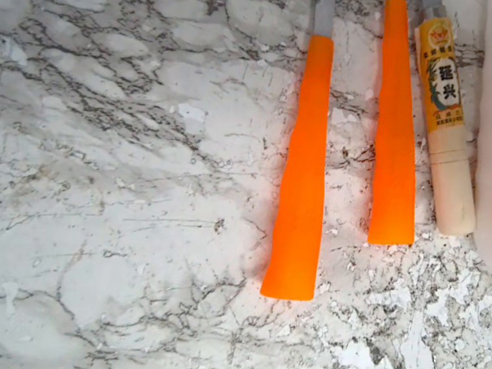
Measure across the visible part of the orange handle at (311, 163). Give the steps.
Actual span ≈ 14.0 cm
Edges: (286, 299), (333, 48)
Apparent span = √((333 - 286)² + (299 - 48)²) = 255 px
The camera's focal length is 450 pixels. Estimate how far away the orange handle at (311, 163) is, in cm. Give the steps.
Depth = focal length × actual span / apparent span = 450 × 14.0 / 255 = 24.7 cm
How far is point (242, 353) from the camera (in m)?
0.26
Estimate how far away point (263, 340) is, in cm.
26.8
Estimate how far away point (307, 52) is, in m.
0.27
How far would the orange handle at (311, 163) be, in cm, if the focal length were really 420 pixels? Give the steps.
Depth = focal length × actual span / apparent span = 420 × 14.0 / 255 = 23.1 cm
